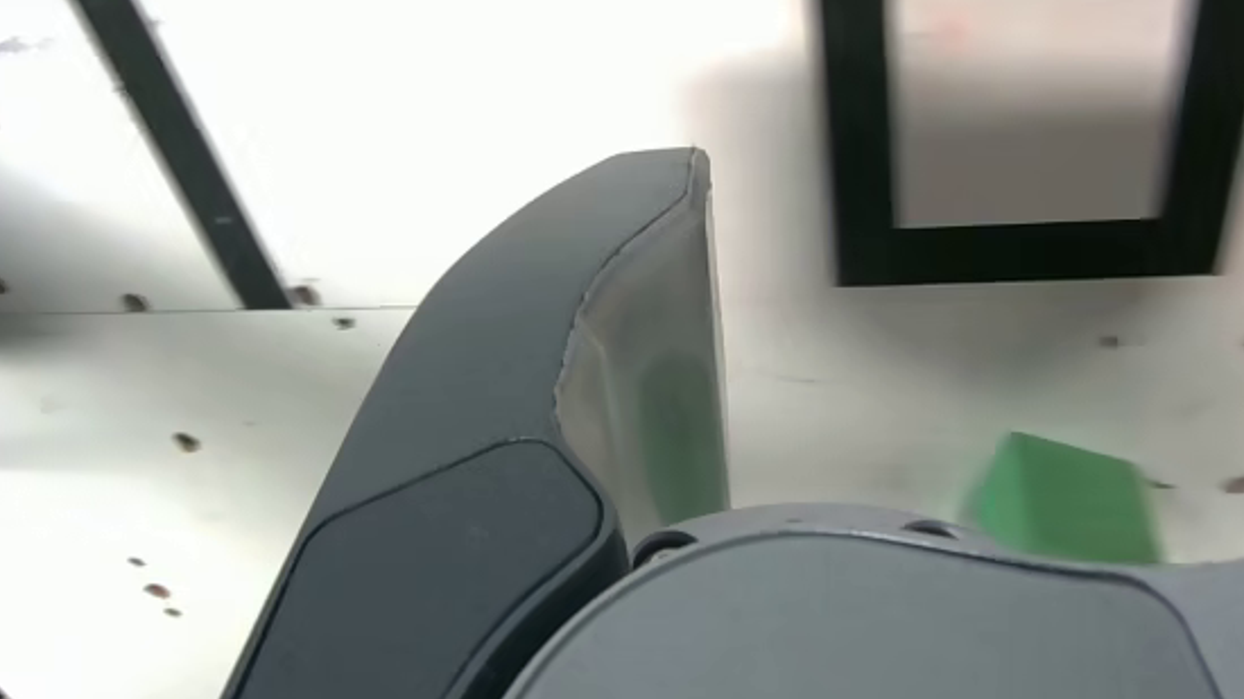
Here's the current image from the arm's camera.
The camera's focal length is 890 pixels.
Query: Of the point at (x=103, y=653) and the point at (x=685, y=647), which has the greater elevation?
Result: point at (x=685, y=647)
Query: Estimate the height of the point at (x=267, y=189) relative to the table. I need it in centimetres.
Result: 0.0
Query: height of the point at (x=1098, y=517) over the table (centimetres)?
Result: 2.5
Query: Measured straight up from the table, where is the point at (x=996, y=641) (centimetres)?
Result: 16.4
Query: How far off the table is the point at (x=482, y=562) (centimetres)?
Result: 15.8
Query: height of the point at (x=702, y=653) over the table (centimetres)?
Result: 16.6
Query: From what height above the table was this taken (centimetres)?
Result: 19.6
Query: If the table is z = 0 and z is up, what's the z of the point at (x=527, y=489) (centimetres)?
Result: 15.2
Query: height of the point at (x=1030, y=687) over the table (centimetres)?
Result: 16.6
